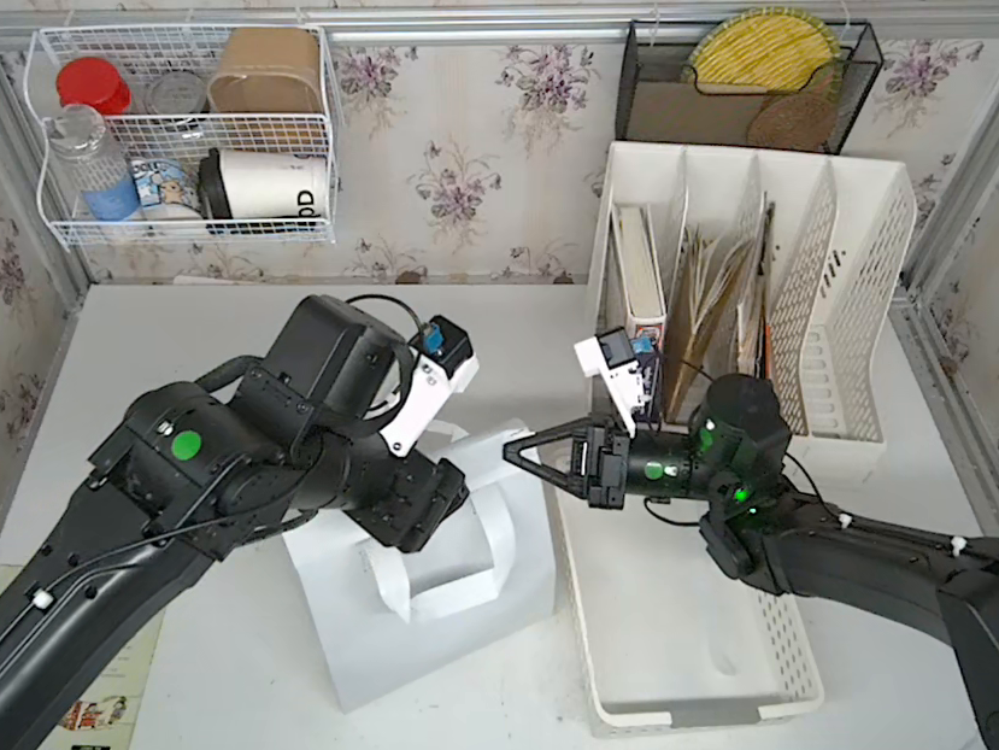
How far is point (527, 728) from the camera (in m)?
0.850
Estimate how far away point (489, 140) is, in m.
1.112
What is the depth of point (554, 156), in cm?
113.1
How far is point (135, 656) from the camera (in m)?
0.890
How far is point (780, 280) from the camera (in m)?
1.109
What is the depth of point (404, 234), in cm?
121.0
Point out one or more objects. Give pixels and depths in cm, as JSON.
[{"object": "purple white spine book", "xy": [638, 257], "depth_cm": 90.8}, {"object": "brown cardboard box", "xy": [260, 70], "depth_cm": 88.8}, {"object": "red lidded jar", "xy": [86, 80], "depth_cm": 93.2}, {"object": "white black paper cup", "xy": [230, 185], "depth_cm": 92.8}, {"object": "white plastic file organizer", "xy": [793, 265], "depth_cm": 107.9}, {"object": "clear plastic water bottle", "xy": [98, 169], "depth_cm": 93.2}]
